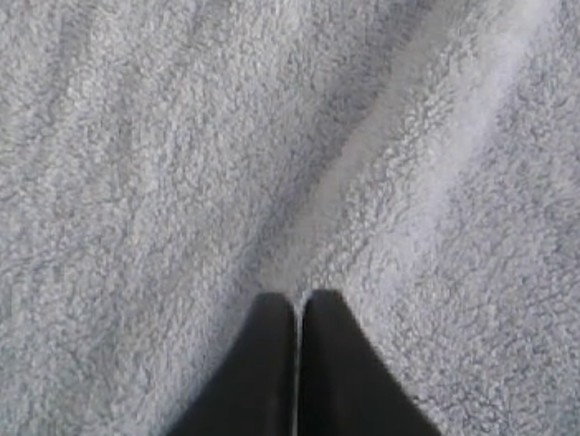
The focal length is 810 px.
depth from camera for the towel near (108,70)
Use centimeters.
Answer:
27.0 cm
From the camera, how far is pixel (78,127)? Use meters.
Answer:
0.268 m
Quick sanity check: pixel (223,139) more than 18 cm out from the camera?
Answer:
yes
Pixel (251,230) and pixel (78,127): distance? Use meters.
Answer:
0.067 m
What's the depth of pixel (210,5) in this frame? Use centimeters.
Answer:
27.1 cm
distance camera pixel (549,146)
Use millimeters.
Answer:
263 mm
